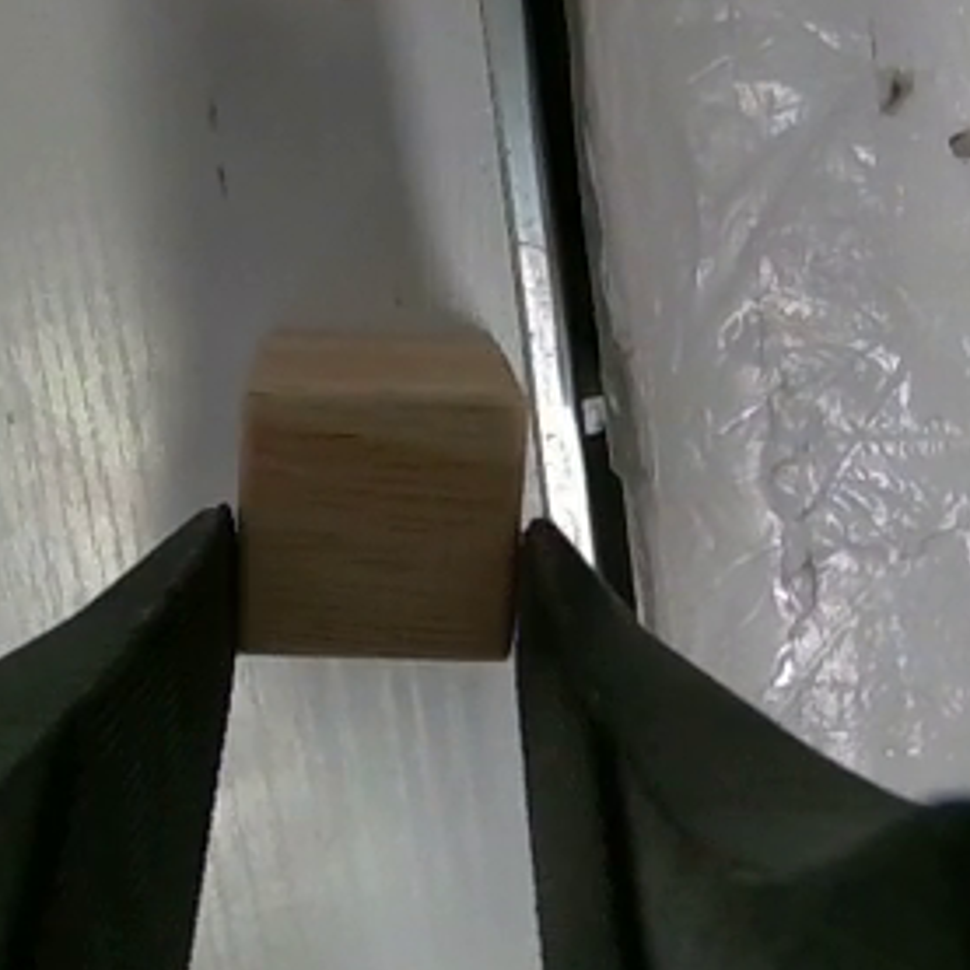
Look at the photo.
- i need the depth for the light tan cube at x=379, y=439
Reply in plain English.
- 0.142 m, roughly.
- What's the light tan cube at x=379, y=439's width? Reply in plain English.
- roughly 0.029 m
